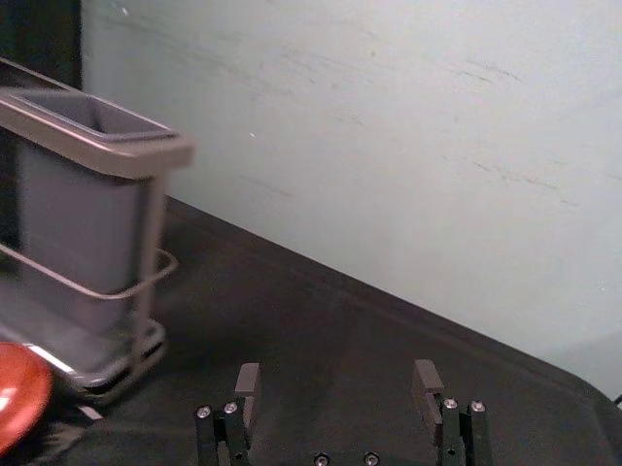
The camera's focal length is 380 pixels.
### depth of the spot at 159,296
Seen from the camera, the spot at 159,296 lies at a depth of 13.2 inches.

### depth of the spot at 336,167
Seen from the camera, the spot at 336,167 lies at a depth of 29.0 inches.

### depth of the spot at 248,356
Seen from the camera, the spot at 248,356 lies at a depth of 11.9 inches.

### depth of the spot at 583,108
Seen from the camera, the spot at 583,108 lies at a depth of 23.1 inches.

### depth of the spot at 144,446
Seen from the camera, the spot at 144,446 lies at a depth of 8.6 inches.

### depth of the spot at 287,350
Seen from the camera, the spot at 287,350 lies at a depth of 12.7 inches.

